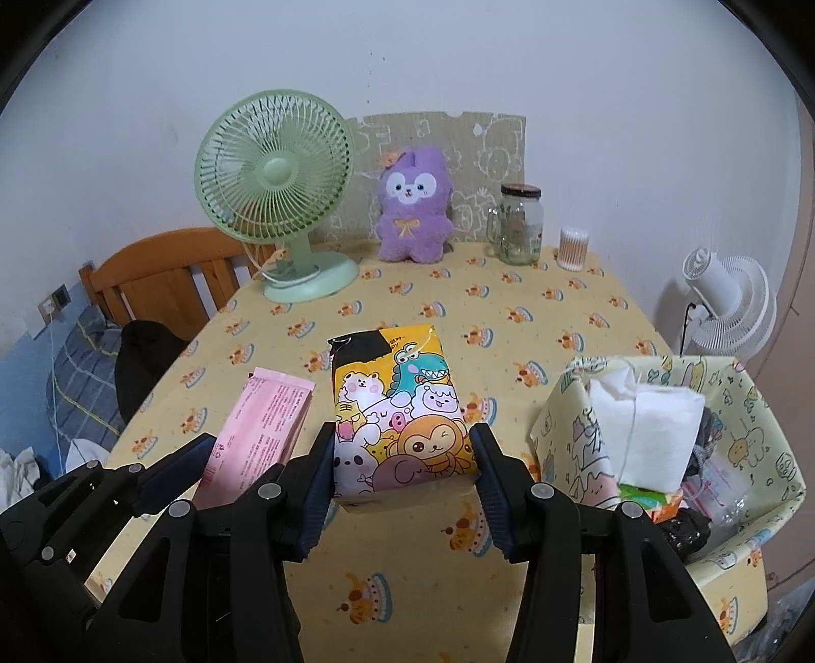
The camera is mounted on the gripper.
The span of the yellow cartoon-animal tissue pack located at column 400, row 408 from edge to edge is 4.6 centimetres.
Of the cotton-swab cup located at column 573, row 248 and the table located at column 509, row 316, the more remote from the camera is the cotton-swab cup.
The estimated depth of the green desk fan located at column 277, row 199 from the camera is 34.3 centimetres.
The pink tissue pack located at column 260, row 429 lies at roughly 13.4 centimetres from the camera.
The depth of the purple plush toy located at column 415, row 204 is 50.0 centimetres.
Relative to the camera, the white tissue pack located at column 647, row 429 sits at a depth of 14.8 centimetres.
